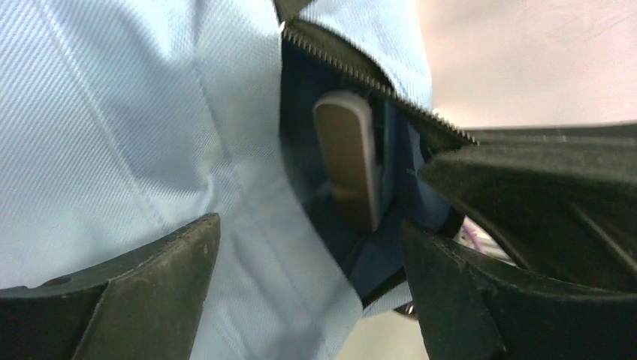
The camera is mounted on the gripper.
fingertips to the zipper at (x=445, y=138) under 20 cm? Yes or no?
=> yes
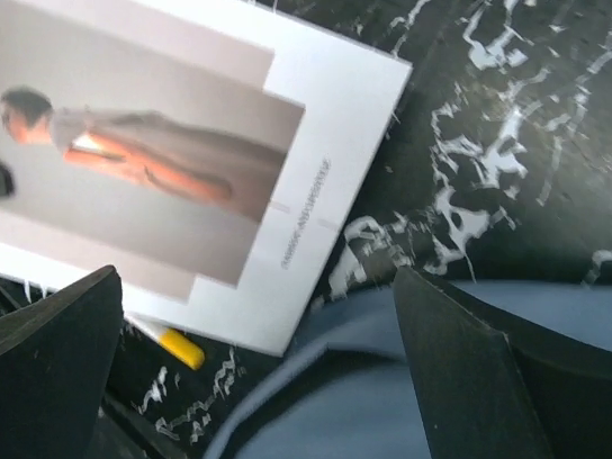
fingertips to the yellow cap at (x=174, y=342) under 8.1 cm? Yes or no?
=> no
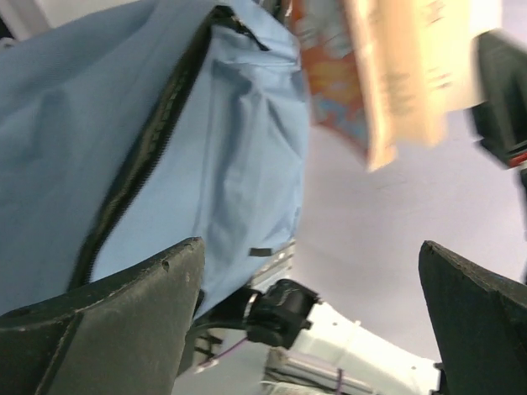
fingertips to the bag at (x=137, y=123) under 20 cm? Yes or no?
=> yes
